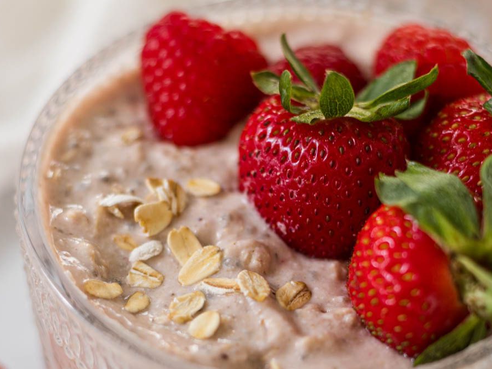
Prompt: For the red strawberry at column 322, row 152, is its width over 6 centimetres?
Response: no

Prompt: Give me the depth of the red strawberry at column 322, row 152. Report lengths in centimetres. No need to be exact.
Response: The depth is 23 centimetres.

